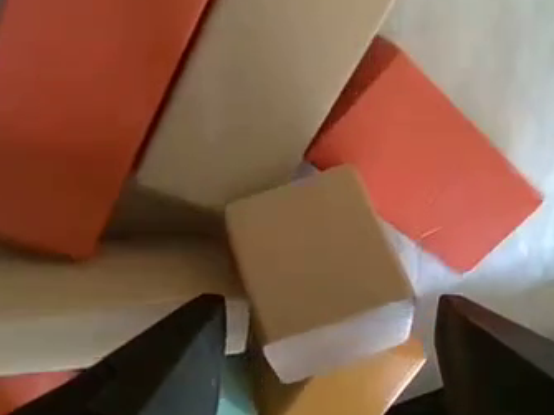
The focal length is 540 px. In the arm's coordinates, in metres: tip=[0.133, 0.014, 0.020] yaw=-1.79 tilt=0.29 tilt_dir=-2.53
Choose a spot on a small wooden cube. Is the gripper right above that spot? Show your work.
Small wooden cube: at (319, 273)
Where the gripper would land: (330, 327)
Gap right in the picture ≈ -0.004 m
Gap up in the picture ≈ 0.019 m
Picture right, in the arm's axes = (cos(yaw), sin(yaw)) = (cos(-1.79), sin(-1.79)) = (-0.217, -0.976)
Picture up, in the arm's axes = (-sin(yaw), cos(yaw)) = (0.976, -0.217)
Move = gap right · picture right + gap up · picture up = -0.004 · (-0.217, -0.976) + 0.019 · (0.976, -0.217) = (0.019, 0.000) m
Target = tip + move = (0.133, 0.014) + (0.019, 0.000) = (0.152, 0.014) m
Distance to move = √(0.019² + 0.000²) = 0.019 m
Lined up (within 0.02 m)? 0.019 < 0.02, so yes
